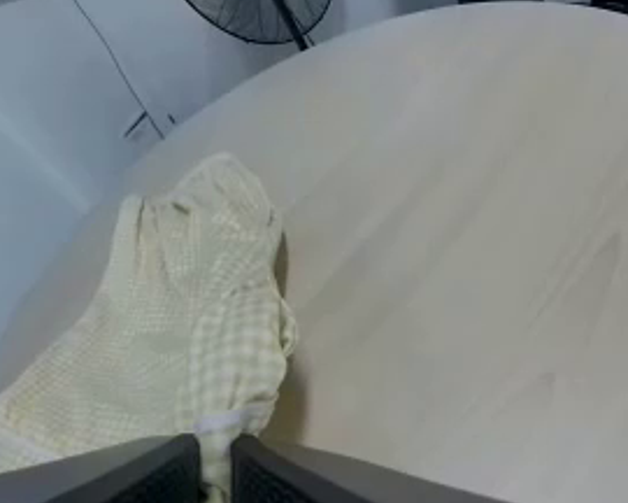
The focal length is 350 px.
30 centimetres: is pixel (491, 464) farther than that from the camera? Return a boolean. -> False
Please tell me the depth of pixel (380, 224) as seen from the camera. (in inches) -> 10 inches
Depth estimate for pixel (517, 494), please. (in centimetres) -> 12 centimetres
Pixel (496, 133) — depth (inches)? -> 11 inches
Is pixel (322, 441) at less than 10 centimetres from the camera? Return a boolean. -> False
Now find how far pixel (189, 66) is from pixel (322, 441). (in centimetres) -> 174 centimetres
